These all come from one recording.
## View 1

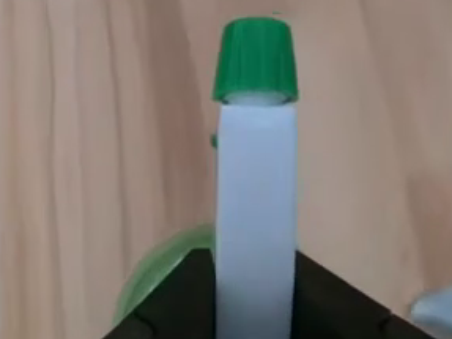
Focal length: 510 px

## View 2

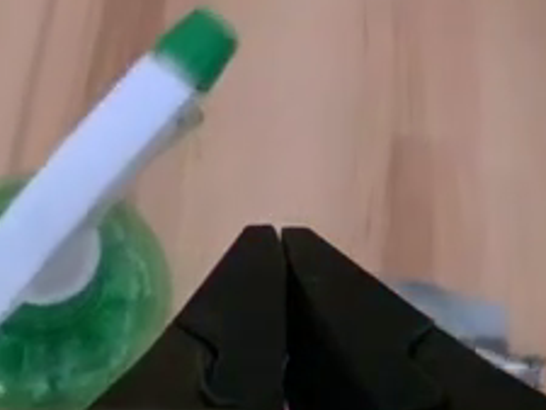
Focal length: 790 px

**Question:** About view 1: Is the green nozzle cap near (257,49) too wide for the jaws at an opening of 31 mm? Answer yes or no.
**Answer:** no

